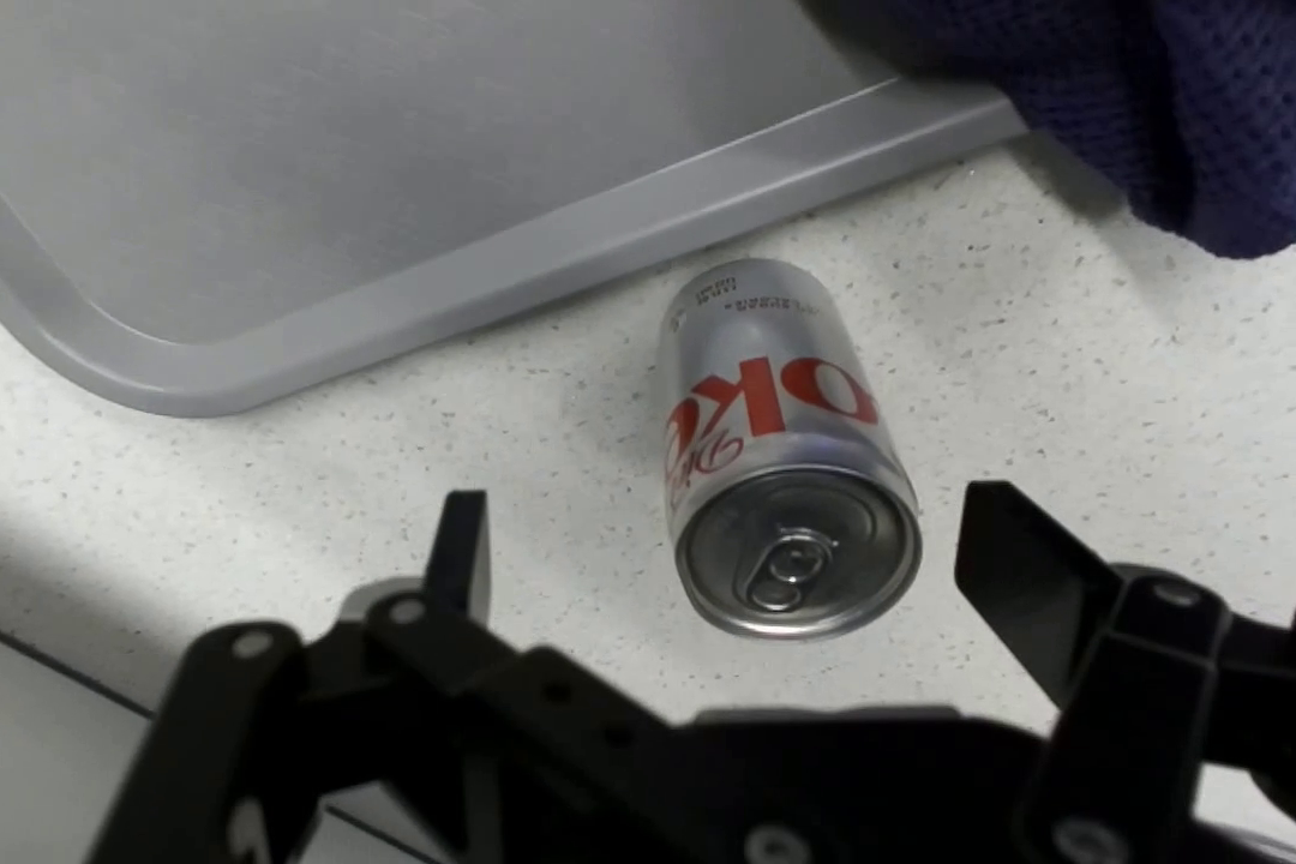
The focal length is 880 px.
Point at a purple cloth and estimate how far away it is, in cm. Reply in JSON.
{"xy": [1168, 85], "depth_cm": 18.9}
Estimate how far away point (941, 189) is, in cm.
24.9
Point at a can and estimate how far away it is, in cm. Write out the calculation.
Location: (789, 496)
Edges: (664, 475), (886, 425)
Size in pixels = √((886 - 664)² + (475 - 425)²) = 228 px
Real size ≈ 5.1 cm
Distance = focal length × real size / size in pixels = 880 × 5.1 / 228 = 19.7 cm
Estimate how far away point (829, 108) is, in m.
0.23
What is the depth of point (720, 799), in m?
0.07
